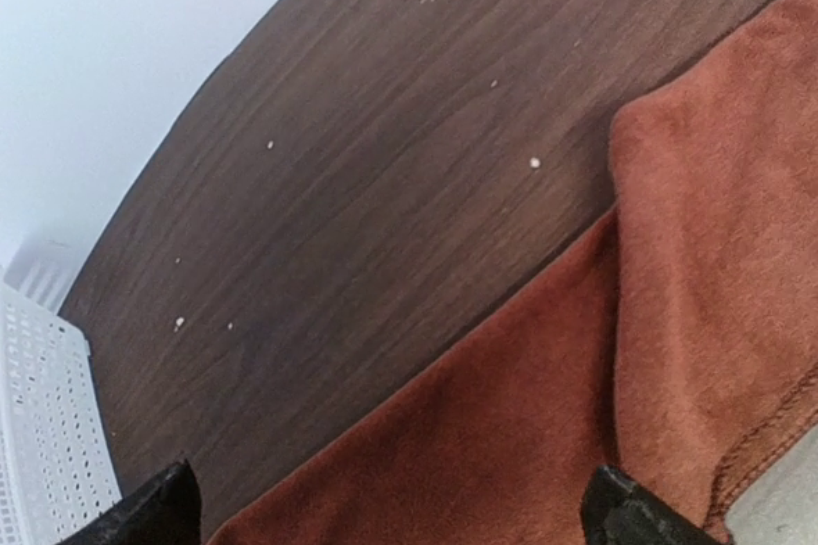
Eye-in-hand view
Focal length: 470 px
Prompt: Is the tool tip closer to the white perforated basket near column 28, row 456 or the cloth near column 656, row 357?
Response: The cloth is nearer.

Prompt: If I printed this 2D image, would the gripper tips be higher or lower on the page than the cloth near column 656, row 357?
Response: The gripper tips are lower in the 2D image.

